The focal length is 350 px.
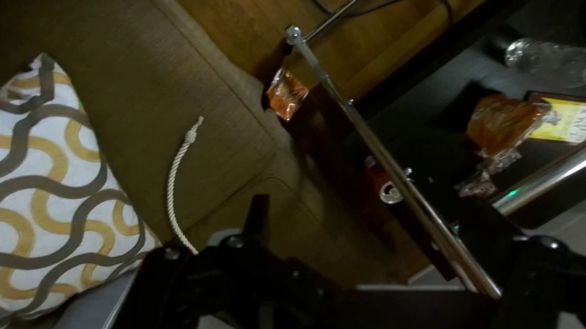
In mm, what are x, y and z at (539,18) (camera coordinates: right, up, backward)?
(486, 288, -695)

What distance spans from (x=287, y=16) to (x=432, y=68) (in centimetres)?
51.2

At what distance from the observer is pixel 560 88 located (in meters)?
0.761

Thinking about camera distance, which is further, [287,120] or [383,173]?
[287,120]

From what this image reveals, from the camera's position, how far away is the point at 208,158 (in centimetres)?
72.6

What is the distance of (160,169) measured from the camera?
724mm

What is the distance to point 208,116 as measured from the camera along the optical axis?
2.258 feet

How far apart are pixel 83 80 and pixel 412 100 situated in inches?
25.09

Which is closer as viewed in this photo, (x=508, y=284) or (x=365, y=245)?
(x=508, y=284)

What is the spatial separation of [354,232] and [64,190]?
70.9 cm

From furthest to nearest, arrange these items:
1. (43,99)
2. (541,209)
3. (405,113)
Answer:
(541,209), (405,113), (43,99)

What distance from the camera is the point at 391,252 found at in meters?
1.306

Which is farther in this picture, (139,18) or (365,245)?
(365,245)

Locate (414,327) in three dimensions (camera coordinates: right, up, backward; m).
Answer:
(0.028, -0.038, -0.081)

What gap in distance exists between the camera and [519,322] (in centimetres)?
7.2

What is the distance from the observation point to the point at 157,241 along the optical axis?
0.789 metres

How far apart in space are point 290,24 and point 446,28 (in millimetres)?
497

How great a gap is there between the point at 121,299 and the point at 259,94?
2.054ft

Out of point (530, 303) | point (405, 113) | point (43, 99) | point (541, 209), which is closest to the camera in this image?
point (530, 303)

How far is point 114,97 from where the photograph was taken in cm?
65.3

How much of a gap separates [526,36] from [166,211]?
0.831 metres

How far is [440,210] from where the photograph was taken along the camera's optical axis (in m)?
0.862

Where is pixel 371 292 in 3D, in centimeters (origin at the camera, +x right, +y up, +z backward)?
(2.1, -3.4, -9.3)
